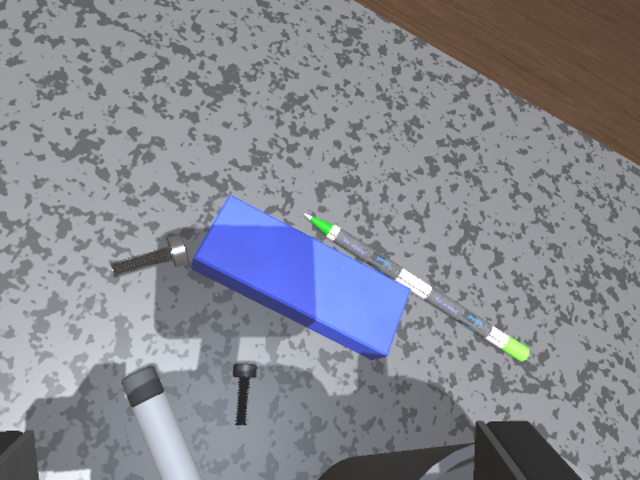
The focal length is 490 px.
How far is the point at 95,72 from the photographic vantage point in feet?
0.873

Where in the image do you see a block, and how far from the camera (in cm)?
(302, 279), 23.8 cm

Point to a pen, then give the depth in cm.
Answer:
(422, 290), 27.1 cm

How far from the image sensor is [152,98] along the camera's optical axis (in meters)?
0.271

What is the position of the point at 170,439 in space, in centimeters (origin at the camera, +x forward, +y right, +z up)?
(20.5, -6.4, -8.5)

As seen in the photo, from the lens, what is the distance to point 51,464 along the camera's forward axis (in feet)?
0.662

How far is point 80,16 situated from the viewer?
0.275 m

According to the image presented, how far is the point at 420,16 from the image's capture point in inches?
47.96

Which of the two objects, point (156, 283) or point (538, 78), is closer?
point (156, 283)

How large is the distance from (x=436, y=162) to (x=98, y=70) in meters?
0.209

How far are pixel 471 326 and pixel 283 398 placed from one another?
0.112 meters

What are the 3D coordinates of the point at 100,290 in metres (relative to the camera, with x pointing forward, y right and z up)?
(0.230, -0.106, -0.024)

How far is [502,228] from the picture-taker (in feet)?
1.022

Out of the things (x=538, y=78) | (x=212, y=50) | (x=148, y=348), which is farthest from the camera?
(x=538, y=78)

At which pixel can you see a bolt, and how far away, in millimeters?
(244, 378), 229 millimeters

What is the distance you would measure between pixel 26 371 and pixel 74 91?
14.7 centimetres

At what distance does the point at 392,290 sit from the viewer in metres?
0.251

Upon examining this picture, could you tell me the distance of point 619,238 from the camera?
1.106ft

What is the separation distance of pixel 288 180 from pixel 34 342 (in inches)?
5.97

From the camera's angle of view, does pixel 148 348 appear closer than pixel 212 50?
Yes
